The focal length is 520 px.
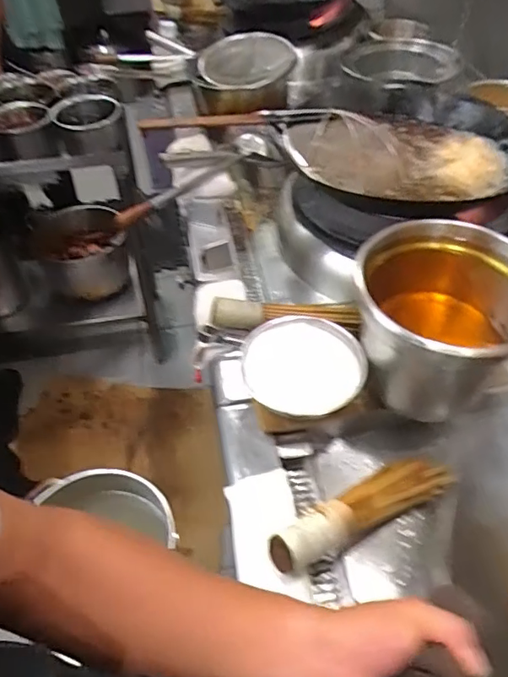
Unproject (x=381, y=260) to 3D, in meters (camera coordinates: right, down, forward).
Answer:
(0.174, -0.107, 0.711)

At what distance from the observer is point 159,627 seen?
13.68 inches

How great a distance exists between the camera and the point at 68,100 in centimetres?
117.6

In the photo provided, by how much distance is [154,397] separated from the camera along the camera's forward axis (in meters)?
1.774

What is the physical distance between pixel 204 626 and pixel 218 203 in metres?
0.881

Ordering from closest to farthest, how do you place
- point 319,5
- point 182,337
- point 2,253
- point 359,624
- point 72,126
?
1. point 359,624
2. point 72,126
3. point 319,5
4. point 2,253
5. point 182,337

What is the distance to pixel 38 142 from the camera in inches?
46.63

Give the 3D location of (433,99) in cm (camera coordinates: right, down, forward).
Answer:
(35.1, -46.9, 101.4)

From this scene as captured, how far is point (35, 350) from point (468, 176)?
4.678 feet

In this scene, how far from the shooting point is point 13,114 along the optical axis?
3.977 ft

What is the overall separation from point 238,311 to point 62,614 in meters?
0.563

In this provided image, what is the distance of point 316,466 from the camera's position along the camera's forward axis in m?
0.743

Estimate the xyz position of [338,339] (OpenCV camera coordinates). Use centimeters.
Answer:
(12.7, 0.2, 77.4)

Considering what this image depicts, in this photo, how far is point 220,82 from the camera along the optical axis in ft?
4.248

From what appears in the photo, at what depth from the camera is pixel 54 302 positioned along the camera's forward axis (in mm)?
1676

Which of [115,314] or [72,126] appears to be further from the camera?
[115,314]

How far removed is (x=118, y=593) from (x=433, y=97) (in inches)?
40.71

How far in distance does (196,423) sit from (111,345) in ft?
1.534

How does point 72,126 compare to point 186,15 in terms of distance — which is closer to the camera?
point 72,126

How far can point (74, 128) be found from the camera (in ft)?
3.772

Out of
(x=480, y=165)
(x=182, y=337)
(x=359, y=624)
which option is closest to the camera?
(x=359, y=624)

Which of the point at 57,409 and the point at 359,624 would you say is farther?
the point at 57,409

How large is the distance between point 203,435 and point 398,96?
1.092 m
